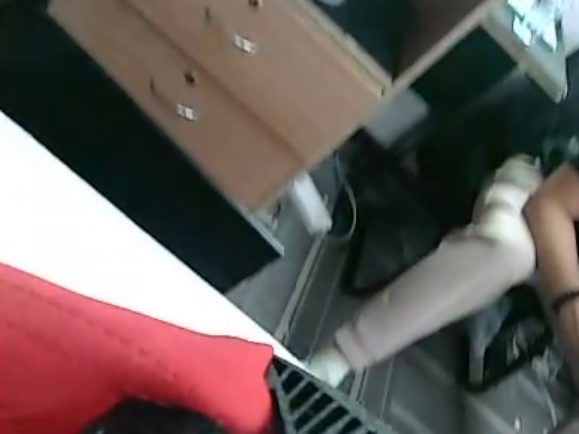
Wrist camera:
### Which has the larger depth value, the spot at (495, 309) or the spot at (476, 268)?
The farther one is the spot at (495, 309).

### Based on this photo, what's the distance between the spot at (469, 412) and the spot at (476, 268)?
I'd say 0.66 meters.

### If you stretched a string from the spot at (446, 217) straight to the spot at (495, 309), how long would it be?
Estimated: 0.38 meters.

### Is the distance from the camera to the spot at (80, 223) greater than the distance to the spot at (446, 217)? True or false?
False.

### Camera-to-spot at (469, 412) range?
I'd say 1.78 meters.

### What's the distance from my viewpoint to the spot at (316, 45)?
Roughly 1.19 meters.

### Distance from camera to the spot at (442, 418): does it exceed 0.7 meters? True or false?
True.

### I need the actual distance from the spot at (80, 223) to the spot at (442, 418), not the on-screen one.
Approximately 1.48 meters.

